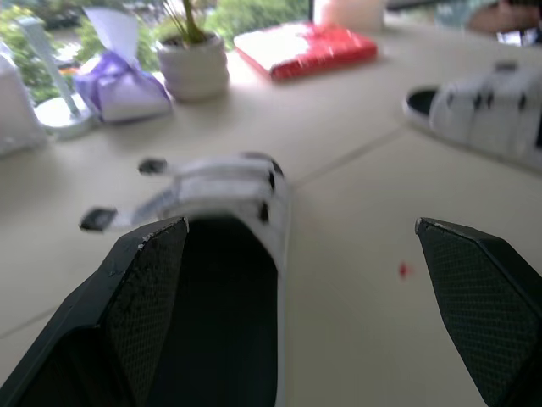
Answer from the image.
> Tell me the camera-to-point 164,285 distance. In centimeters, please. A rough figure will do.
8
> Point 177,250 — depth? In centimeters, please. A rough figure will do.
9
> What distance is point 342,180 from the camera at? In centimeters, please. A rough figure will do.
35
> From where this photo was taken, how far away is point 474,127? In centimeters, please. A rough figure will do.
35
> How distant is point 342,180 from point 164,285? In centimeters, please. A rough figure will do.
29
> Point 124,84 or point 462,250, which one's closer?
point 462,250
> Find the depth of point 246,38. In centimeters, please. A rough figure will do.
67
